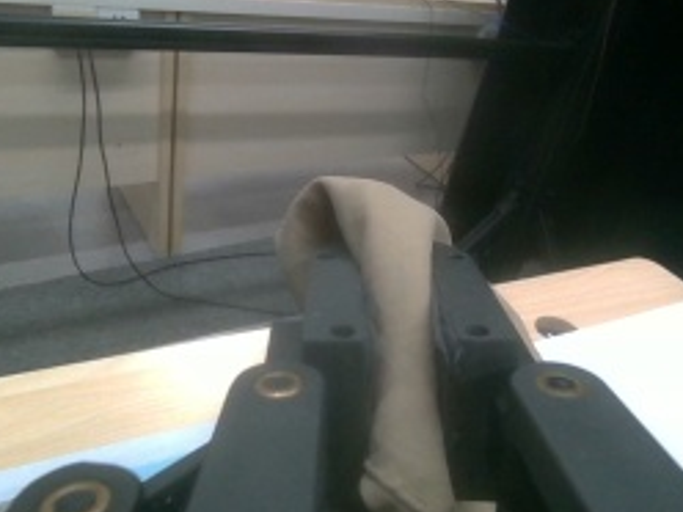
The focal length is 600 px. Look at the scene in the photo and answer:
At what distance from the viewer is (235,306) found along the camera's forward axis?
1514mm

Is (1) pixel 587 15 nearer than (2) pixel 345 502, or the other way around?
(2) pixel 345 502

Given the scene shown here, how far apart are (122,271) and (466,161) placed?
95.5 cm

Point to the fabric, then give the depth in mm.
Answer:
(392, 337), 89 mm

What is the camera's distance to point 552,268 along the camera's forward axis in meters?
1.699

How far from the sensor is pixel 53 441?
39.9 centimetres

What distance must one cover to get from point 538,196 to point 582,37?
41.3 centimetres

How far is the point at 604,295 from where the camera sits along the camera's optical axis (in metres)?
0.685

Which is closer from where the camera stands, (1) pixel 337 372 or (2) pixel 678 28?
(1) pixel 337 372

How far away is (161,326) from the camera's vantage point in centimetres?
140.5

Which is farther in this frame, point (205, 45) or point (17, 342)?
point (17, 342)

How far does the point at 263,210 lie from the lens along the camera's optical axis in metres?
1.912

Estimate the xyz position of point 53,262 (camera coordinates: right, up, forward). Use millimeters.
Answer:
(-737, -18, 1507)

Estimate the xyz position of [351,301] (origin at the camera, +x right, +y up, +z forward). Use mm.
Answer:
(1, -7, 89)

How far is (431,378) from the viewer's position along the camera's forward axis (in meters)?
0.086

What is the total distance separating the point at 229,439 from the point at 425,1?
5.583 feet

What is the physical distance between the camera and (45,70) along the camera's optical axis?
1.194 metres

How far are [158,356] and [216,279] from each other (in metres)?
1.123
